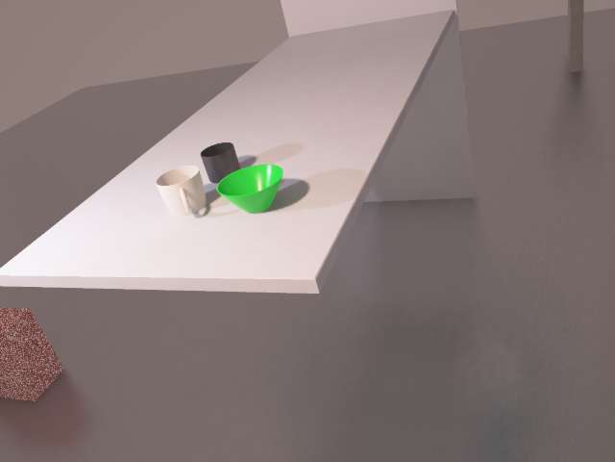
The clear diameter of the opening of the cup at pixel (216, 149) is 71 millimeters.
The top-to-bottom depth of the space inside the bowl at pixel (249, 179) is 57 millimeters.
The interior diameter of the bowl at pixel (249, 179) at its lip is 123 millimeters.
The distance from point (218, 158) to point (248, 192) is 144 millimeters.
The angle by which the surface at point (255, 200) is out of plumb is 33 deg.
